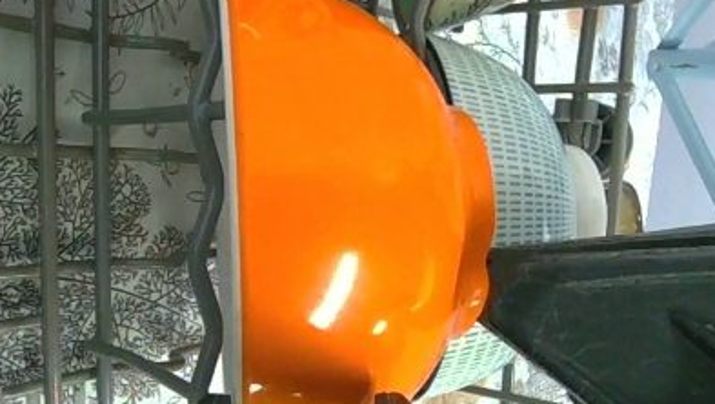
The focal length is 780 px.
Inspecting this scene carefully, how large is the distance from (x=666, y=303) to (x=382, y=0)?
190 millimetres

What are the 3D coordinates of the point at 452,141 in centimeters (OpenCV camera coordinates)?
(2.0, -1.2, 16.8)

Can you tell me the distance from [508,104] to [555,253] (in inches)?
2.20

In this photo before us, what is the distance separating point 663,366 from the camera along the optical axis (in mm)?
152

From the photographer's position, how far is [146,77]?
218mm

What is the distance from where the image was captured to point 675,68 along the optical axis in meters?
0.494

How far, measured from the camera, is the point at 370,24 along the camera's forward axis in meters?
0.171

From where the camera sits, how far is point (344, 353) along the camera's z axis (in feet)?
0.476

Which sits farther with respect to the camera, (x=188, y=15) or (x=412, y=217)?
(x=188, y=15)

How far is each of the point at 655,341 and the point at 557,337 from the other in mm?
19

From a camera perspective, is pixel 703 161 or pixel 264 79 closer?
pixel 264 79

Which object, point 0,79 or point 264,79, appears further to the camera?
point 0,79

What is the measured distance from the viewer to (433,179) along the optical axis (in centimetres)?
15.8

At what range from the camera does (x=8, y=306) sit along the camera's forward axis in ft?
0.606

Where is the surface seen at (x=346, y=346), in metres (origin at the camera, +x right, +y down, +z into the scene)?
(-0.002, 0.027, 0.145)

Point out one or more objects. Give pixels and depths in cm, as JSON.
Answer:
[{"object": "orange bowl", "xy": [344, 202], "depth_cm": 14.3}]

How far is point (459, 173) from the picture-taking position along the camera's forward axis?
0.166m

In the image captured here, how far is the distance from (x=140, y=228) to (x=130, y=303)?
2.1 cm
